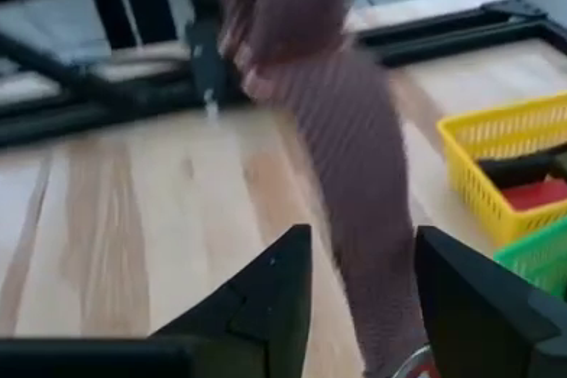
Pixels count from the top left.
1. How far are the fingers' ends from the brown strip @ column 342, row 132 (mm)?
28 millimetres from the fingertips.
